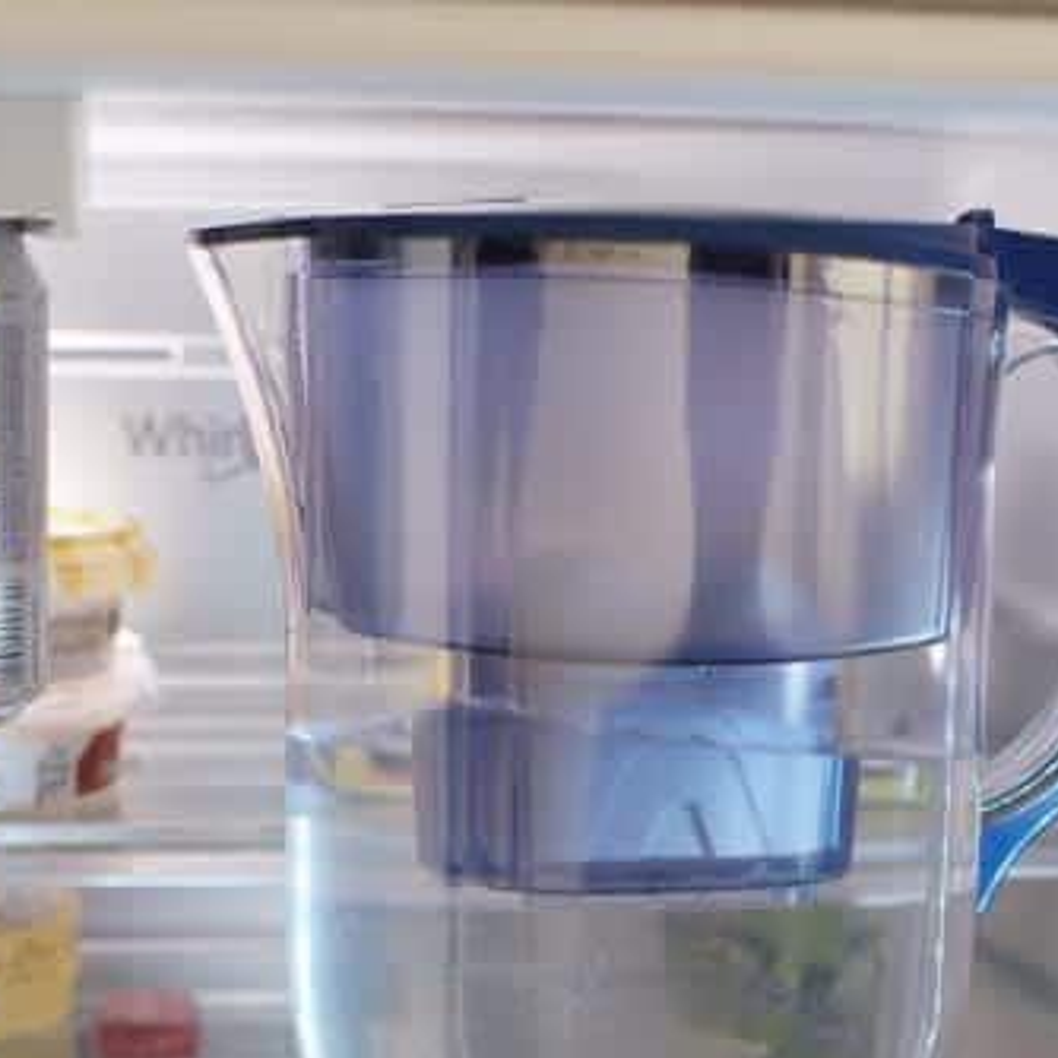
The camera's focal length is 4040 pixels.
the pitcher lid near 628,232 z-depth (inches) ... 35.7
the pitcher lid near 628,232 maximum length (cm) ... 17.9
